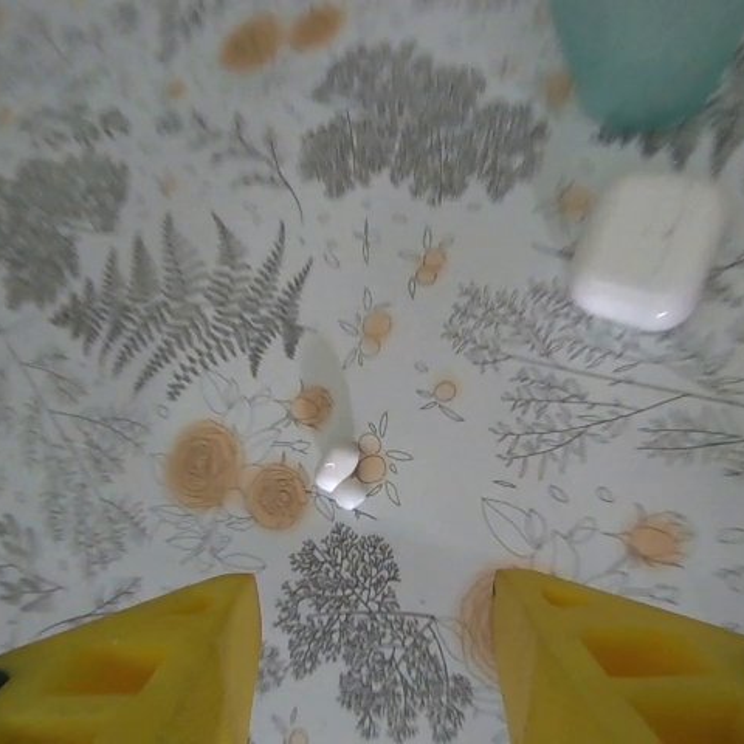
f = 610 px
Horizontally in the photo, is the path from the closed white case near (650, 251) to the small white earbud to the right or to the left?
Left.
The small white earbud stays put; if you carried the teal cup there, would you move it right or left across the image?
Left.
In the image, to move the small white earbud to the teal cup, is the direction down or up?
Up.
Which direction on screen, down or up, brings the closed white case near (650, 251) to the small white earbud?
Down.
